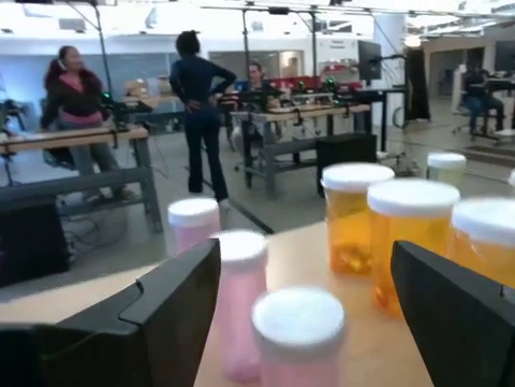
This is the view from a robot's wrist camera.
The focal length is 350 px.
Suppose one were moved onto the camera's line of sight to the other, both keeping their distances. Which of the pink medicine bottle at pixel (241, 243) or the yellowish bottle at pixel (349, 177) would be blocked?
the yellowish bottle
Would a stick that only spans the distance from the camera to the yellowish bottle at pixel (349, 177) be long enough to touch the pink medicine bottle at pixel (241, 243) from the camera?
yes
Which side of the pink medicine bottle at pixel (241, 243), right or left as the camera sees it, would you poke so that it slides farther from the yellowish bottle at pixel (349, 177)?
right
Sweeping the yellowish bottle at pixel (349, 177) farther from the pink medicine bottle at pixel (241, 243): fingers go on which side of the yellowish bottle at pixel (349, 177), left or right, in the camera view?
left
